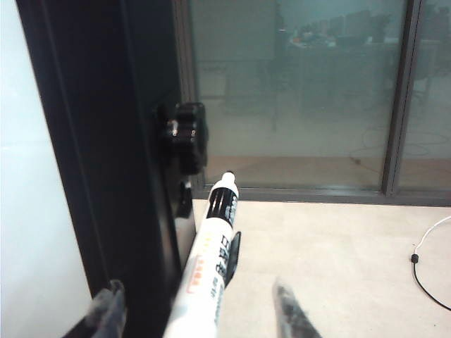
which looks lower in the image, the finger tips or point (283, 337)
Point (283, 337).
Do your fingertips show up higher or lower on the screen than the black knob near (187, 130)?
Lower.
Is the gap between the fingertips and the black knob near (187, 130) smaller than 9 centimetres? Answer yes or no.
Yes.
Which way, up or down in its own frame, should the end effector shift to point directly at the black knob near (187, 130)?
Up.
